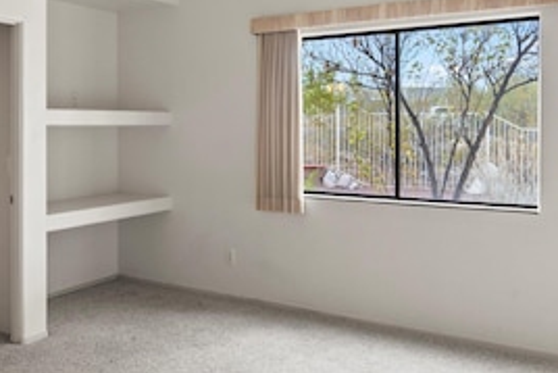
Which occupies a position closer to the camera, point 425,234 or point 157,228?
point 425,234

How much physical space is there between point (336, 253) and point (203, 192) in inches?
49.6

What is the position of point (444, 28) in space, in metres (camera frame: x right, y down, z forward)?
(1.10, -1.07, 4.28)

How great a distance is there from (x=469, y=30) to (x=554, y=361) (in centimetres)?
209

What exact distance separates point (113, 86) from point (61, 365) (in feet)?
9.05

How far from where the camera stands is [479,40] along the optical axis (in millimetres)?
4193

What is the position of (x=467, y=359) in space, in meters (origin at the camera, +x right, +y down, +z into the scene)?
(1.11, 1.01, 4.02)

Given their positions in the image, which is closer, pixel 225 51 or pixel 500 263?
pixel 500 263

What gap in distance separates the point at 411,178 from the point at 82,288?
290 centimetres

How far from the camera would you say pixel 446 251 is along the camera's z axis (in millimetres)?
4334

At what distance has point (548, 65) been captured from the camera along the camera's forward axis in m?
3.91

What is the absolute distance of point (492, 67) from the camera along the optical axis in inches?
164

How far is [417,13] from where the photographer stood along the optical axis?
419 cm

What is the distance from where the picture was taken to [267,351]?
408 centimetres

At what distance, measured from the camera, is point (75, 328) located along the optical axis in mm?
4404

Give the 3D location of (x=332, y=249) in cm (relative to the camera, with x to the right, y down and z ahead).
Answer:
(37, 44, 475)

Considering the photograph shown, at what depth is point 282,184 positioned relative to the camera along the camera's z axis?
4.85 meters

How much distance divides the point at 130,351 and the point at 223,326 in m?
0.76

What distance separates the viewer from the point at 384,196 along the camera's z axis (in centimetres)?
458

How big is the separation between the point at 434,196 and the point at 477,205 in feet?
0.95
